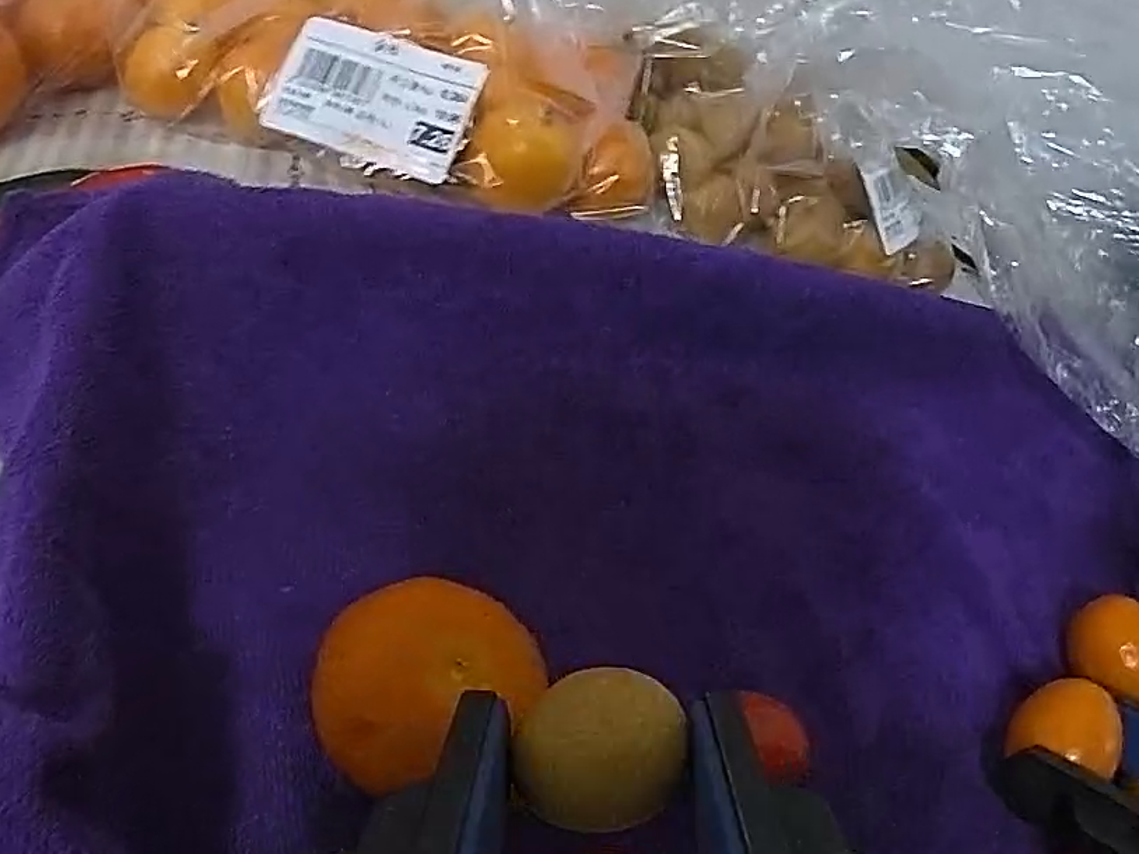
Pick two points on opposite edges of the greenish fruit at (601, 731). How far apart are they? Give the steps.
Actual span ≈ 2.4 cm
Opposite edges: (601, 667), (601, 833)
Span in pixels = 833 - 667 = 166 px
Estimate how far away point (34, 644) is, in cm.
10.4
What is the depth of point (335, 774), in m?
0.142
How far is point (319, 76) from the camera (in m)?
0.212
